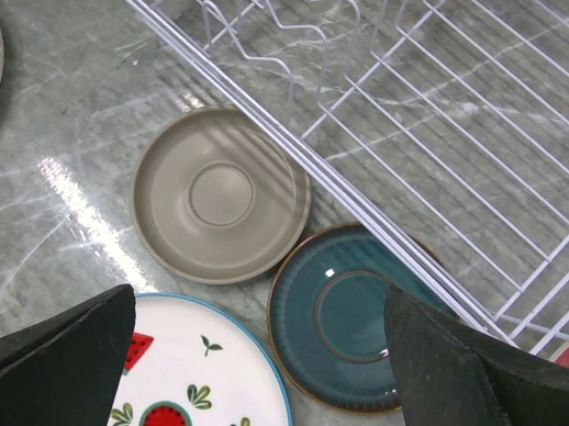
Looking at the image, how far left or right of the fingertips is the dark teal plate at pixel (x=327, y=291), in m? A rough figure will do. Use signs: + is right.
0.05
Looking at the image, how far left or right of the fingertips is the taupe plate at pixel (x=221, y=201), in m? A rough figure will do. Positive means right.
-0.04
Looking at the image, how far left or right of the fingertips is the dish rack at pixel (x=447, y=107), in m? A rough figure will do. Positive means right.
0.15
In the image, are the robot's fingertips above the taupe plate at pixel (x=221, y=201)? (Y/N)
N
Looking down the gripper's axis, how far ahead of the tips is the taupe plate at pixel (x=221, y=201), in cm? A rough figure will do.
17
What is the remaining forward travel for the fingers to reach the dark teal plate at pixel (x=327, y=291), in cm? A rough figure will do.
10
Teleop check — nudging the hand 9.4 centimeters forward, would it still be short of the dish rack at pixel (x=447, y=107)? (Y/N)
Y
